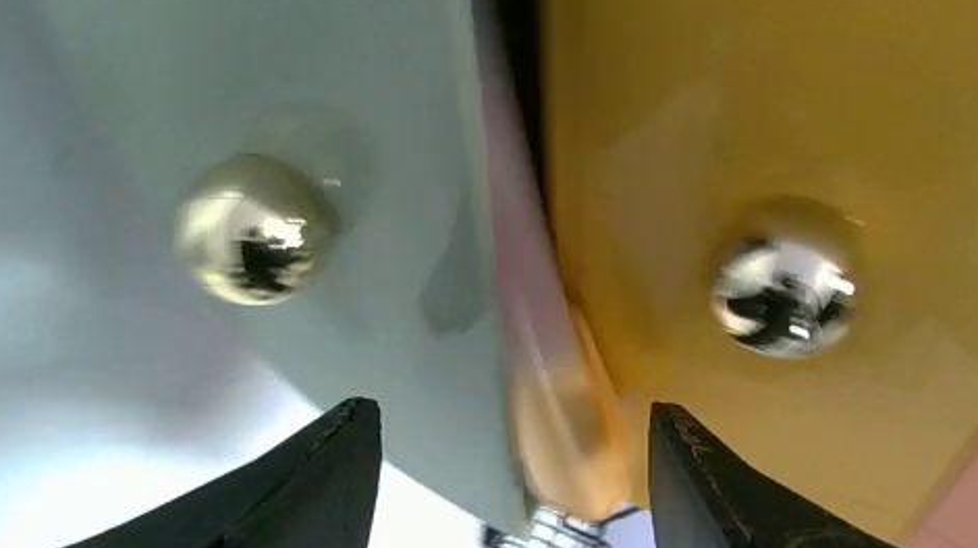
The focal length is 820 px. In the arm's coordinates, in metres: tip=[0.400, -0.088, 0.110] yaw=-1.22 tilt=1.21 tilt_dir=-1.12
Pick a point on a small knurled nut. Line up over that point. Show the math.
Small knurled nut: at (553, 542)
Where the gripper would land: (492, 413)
Error right in the image ≈ 0.166 m
Error up in the image ≈ -0.344 m
Image right, in the arm's axes = (cos(yaw), sin(yaw)) = (cos(-1.22), sin(-1.22)) = (0.344, -0.939)
Image up, in the arm's axes = (-sin(yaw), cos(yaw)) = (0.939, 0.344)
Move = error right × image right + error up × image up = 0.166 × (0.344, -0.939) + (-0.344) × (0.939, 0.344) = (-0.266, -0.274) m
Goal = tip + move = (0.400, -0.088) + (-0.266, -0.274) = (0.134, -0.362) m
Distance to move = √((-0.266)² + (-0.274)²) = 0.382 m
Lined up to begin with (within 0.02 m)? 0.382 ≥ 0.02, so no
